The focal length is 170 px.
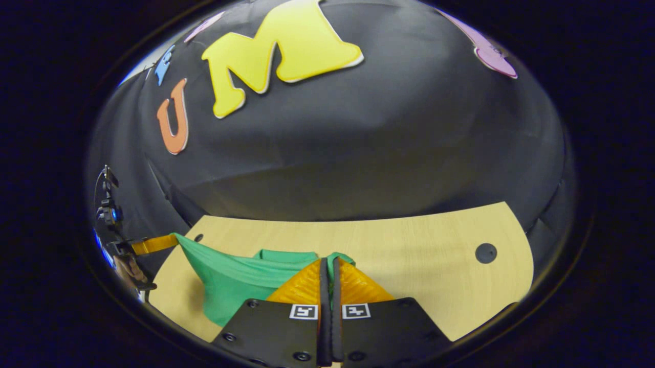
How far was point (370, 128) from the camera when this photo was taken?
244mm

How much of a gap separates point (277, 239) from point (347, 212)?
19.4 centimetres

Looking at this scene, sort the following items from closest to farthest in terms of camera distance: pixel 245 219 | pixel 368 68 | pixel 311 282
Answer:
pixel 311 282
pixel 368 68
pixel 245 219

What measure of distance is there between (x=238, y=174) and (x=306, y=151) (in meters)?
0.209

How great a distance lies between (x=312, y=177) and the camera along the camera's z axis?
333mm

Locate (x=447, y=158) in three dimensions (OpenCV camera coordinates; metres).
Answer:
(0.220, -0.063, 0.240)

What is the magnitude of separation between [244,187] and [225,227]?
0.747 feet

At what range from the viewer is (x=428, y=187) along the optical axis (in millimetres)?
291

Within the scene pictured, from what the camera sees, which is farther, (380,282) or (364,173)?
(364,173)

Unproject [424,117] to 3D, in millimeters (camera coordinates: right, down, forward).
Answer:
(156, -128, 208)

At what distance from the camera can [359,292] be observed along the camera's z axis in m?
0.081

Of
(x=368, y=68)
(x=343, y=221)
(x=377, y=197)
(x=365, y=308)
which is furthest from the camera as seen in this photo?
(x=343, y=221)

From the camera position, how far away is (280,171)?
0.341 metres

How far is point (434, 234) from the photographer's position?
0.271m

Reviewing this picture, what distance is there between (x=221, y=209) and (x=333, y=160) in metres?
0.485

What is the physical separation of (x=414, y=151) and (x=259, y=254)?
40.8cm

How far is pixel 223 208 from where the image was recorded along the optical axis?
501 mm

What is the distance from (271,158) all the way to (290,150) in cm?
5.2

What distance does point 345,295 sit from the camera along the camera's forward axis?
0.259 ft

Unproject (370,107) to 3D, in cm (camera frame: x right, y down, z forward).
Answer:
(6.7, -14.3, 22.3)

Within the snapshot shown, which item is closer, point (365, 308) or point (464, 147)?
point (365, 308)

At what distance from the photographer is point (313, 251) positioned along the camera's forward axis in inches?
12.50
